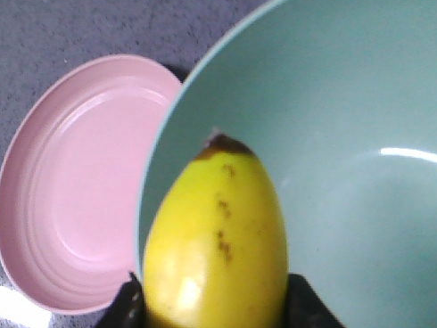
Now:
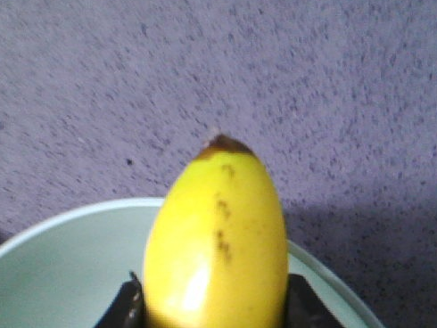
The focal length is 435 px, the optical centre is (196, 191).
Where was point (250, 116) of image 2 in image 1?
out of view
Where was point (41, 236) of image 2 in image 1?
[280, 14]
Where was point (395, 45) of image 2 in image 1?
out of view
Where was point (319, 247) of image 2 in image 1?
out of view
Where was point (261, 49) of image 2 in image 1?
out of view
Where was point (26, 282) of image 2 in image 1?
[258, 63]
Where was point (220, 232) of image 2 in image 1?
moved
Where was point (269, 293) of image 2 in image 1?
moved
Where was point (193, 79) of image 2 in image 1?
out of view
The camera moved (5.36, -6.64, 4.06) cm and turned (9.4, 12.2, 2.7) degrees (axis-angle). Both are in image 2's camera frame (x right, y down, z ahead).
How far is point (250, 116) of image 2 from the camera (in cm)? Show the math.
In image 1: out of view, so can't triangulate
Estimated depth ~ 28.3 cm
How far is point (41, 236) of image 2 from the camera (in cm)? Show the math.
In image 1: (280, 14)
Lens distortion: small
Without the rotation = (280, 14) rotated by (-9.4, -12.2, -2.7) degrees = (178, 94)
Shift in y = 94 - 236 = -142 px
Pixels from centre = 94 - 191 = -97 px
Depth = (focal length * move down - pixels from centre * move ahead) / shift = (435 * (-6.64) - (-97) * 4.06) / (-142) = (-2888.4 - (-393.82)) / (-142) = -2494.58 / (-142) = 17.6 cm
